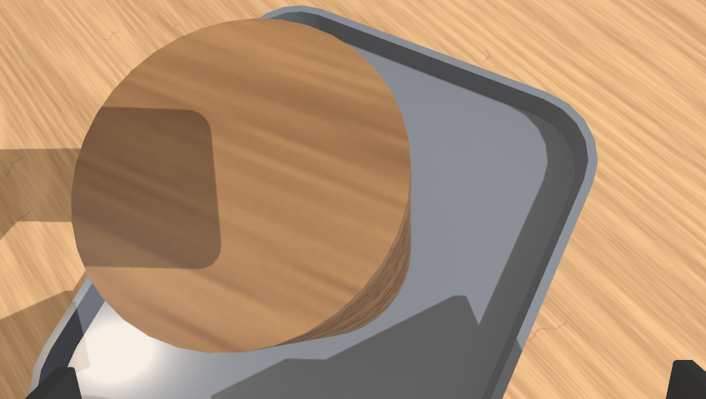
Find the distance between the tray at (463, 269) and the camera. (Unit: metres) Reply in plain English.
The tray at (463, 269) is at a depth of 0.13 metres.
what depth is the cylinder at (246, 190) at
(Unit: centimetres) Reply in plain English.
From where the picture was taken, the cylinder at (246, 190) is about 7 centimetres away.
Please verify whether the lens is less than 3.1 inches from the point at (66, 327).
no
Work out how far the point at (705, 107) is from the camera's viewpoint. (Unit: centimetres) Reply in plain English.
The z-distance from the camera to the point at (705, 107) is 14 centimetres.
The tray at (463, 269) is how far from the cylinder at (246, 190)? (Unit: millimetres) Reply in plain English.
The Euclidean distance from the cylinder at (246, 190) to the tray at (463, 269) measures 85 millimetres.
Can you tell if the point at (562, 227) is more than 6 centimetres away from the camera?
yes
